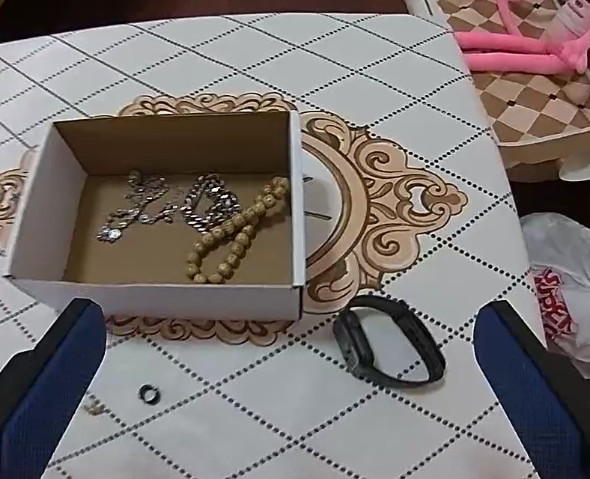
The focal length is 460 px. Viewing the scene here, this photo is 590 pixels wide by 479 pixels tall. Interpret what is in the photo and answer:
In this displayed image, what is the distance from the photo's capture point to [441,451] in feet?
0.859

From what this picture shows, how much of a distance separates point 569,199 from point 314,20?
0.634 meters

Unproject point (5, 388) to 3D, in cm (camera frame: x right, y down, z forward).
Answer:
(-5.4, 3.1, 7.3)

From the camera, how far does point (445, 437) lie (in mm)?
265

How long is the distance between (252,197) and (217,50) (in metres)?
0.169

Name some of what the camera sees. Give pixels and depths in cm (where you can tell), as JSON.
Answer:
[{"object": "pink plush toy", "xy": [555, 18], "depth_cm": 64.8}, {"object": "plastic bag", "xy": [583, 293], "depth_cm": 56.5}, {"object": "black watch", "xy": [385, 340], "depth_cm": 29.5}, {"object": "table", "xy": [217, 450], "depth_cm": 26.5}, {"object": "tan bead bracelet", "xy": [235, 234]}, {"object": "open cardboard box", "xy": [34, 218], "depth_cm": 27.1}]

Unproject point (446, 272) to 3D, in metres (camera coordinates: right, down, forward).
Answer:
(0.106, 0.025, 0.314)

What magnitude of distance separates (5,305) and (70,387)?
0.273 metres

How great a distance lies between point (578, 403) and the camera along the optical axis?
0.072m

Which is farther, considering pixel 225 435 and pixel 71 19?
pixel 71 19

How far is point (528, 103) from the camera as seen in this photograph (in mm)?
660

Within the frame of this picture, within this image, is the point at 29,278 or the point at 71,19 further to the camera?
the point at 71,19

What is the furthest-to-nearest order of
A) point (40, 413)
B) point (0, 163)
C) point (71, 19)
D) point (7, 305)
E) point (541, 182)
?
point (71, 19) → point (541, 182) → point (0, 163) → point (7, 305) → point (40, 413)

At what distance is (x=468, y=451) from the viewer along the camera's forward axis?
260 mm

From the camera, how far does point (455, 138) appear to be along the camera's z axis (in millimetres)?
362

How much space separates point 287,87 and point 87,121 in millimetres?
178

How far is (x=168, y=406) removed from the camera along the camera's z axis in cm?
27.7

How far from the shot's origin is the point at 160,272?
12.39 inches
